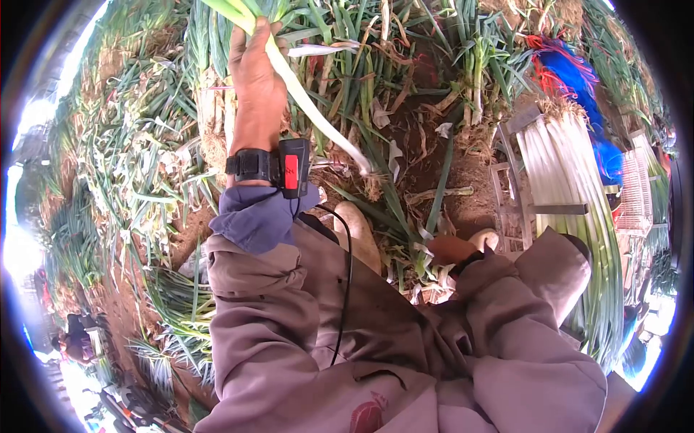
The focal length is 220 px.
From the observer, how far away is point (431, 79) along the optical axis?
751 millimetres

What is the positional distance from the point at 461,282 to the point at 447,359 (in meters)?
0.169

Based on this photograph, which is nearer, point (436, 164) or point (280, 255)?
point (280, 255)

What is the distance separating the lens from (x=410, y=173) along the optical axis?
74.9cm

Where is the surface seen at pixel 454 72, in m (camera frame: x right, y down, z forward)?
(0.479, -0.633, 0.748)

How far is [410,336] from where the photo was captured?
1.018 feet

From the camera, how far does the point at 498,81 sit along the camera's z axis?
2.278ft

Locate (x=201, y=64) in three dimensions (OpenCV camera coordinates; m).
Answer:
(-0.494, -0.516, 0.503)

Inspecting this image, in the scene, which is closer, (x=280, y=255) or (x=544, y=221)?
(x=280, y=255)

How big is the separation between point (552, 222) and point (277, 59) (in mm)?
760

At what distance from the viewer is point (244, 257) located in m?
0.227

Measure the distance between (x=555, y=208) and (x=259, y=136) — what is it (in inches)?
28.18

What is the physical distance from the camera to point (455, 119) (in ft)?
2.399

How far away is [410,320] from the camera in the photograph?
319mm

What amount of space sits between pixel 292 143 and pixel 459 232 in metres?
0.707

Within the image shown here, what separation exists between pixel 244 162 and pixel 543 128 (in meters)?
0.691

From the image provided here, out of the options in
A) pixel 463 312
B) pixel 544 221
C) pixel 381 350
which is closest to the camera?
pixel 381 350

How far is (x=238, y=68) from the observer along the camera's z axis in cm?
19.9

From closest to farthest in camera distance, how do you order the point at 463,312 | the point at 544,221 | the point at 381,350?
1. the point at 381,350
2. the point at 463,312
3. the point at 544,221

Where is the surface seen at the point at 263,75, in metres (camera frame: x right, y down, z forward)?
(-0.095, -0.161, 0.206)

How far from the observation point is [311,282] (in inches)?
12.13

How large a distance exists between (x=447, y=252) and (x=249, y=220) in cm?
42.5

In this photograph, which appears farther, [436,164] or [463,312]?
[436,164]
